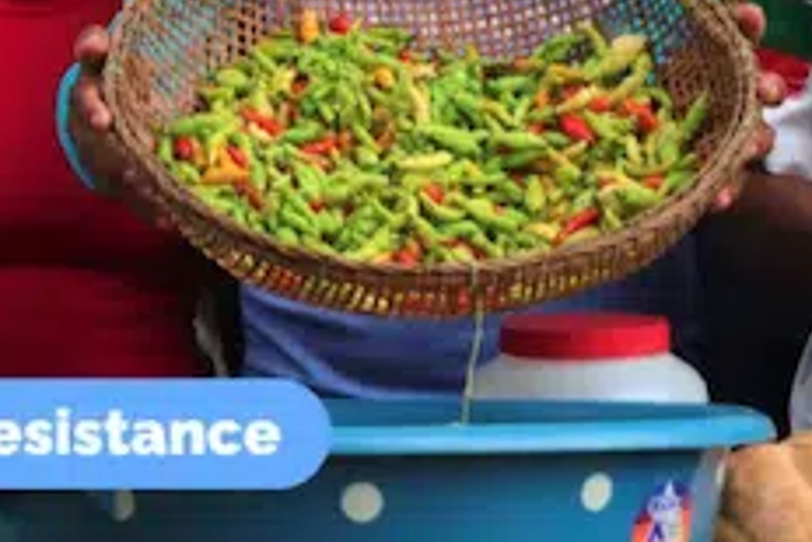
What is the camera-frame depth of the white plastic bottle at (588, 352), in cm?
240.0
